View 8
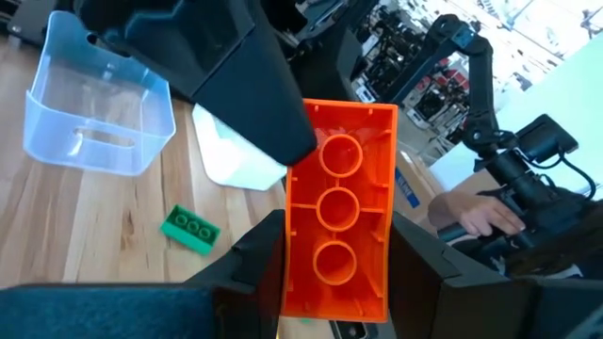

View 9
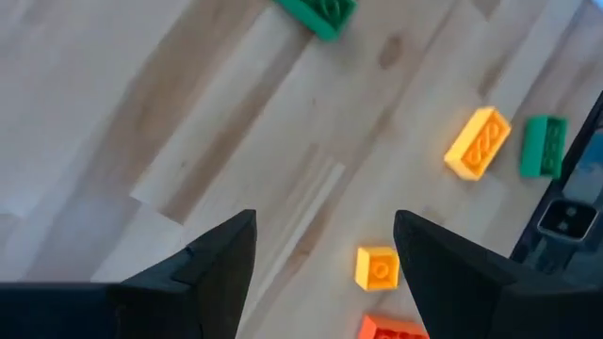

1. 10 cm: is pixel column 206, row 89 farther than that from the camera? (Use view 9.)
Yes
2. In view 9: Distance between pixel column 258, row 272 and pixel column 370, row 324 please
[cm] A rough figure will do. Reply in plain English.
The vector from pixel column 258, row 272 to pixel column 370, row 324 has a length of 12 cm.
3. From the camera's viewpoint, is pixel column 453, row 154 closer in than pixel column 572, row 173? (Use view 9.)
Yes
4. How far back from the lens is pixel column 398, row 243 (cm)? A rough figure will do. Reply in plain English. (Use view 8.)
The z-distance from the camera to pixel column 398, row 243 is 8 cm.
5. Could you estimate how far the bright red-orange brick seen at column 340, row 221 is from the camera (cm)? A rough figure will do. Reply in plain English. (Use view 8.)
The distance from the camera to the bright red-orange brick seen at column 340, row 221 is 10 cm.
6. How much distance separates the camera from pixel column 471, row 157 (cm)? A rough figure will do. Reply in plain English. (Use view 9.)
From the lens, pixel column 471, row 157 is about 29 cm away.
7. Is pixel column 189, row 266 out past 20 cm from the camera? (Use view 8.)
Yes
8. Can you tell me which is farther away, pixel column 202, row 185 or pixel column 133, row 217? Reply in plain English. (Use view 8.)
Comparing pixel column 202, row 185 with pixel column 133, row 217, the object at greater depth is pixel column 202, row 185.
